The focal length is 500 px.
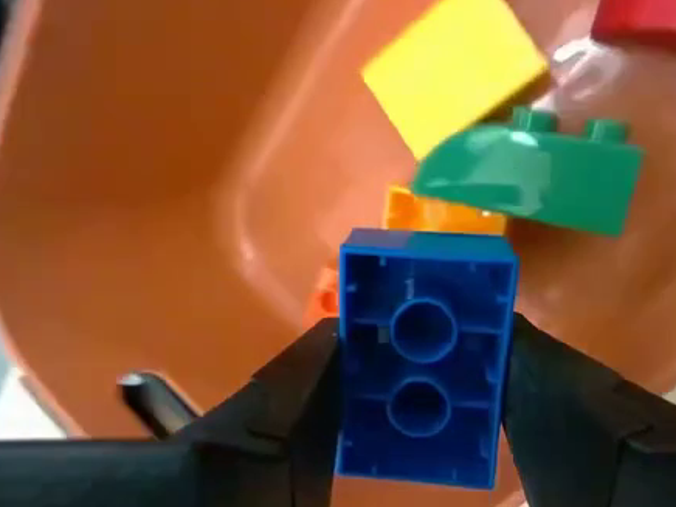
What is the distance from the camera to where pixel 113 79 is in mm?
120

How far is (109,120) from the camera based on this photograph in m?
0.13

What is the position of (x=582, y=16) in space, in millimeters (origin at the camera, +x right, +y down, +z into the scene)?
(61, -60, 122)

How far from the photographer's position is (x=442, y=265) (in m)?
0.09

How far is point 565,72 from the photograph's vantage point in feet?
0.41

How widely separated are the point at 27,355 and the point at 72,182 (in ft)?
0.14

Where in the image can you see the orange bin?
(163, 188)

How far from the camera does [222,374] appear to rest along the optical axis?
147mm

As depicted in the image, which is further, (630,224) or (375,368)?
(630,224)

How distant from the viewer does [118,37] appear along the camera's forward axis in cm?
11.3

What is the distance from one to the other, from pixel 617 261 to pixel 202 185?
127mm

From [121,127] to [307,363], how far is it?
0.09 meters

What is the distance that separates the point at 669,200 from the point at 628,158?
37 millimetres

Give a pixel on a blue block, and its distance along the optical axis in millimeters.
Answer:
[422, 355], 90 millimeters

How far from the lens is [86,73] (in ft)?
0.38

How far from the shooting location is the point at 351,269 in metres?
0.09

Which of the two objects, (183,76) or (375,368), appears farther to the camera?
(183,76)

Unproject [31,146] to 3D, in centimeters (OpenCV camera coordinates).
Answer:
(-7.0, -2.4, 11.8)

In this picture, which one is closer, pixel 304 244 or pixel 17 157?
pixel 17 157
